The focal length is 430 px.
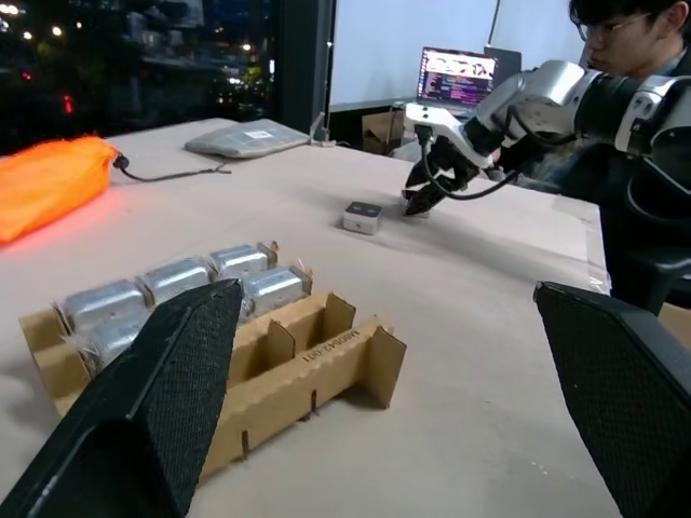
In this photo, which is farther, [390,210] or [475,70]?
[475,70]

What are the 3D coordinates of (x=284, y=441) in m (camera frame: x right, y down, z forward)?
(-0.034, 0.100, 0.237)

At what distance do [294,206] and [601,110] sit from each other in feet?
1.123

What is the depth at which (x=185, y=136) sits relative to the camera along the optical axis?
0.789m

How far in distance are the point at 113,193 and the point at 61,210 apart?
0.289 feet

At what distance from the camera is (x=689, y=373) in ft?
0.201

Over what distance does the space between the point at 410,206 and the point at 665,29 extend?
66.2 centimetres

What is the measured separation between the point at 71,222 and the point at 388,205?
1.214 ft

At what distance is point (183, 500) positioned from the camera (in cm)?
6.8

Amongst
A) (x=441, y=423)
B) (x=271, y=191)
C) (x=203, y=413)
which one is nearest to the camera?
(x=203, y=413)

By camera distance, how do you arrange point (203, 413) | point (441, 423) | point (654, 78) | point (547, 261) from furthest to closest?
point (547, 261)
point (654, 78)
point (441, 423)
point (203, 413)

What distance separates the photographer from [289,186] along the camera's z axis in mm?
609

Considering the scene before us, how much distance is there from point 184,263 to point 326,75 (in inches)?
40.10

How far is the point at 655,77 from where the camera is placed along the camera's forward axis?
35.2cm

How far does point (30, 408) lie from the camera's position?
0.794ft

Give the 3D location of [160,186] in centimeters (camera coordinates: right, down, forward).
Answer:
(-24.4, -10.1, 56.1)

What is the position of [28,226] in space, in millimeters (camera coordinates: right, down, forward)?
(-305, -35, 406)

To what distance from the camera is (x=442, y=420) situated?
0.853 feet

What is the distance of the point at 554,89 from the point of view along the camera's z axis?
15.33 inches

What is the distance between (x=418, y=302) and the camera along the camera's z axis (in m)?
0.372

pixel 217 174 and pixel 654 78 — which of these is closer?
pixel 654 78

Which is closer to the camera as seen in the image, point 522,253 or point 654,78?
point 654,78

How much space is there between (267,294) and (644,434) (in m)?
0.234
